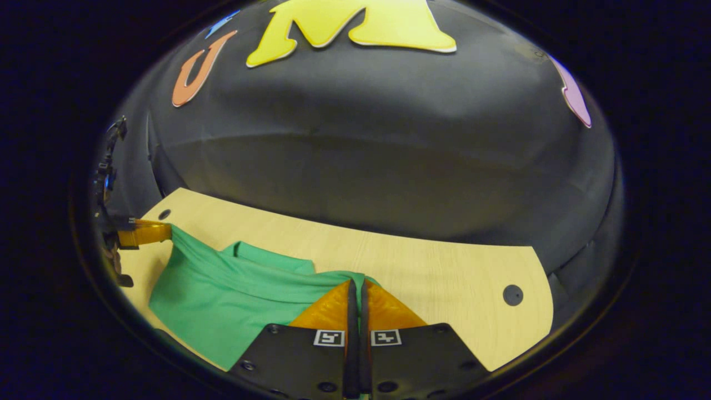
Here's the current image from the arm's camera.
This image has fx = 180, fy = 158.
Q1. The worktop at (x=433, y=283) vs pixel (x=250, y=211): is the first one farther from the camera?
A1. no

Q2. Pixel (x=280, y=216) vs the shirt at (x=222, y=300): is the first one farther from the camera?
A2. yes

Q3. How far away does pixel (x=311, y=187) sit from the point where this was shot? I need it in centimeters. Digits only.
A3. 30.4

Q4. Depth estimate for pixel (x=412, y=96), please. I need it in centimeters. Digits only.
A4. 17.8

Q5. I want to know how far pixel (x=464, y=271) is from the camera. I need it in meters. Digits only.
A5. 0.242

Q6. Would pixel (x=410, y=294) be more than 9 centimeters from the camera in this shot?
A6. yes

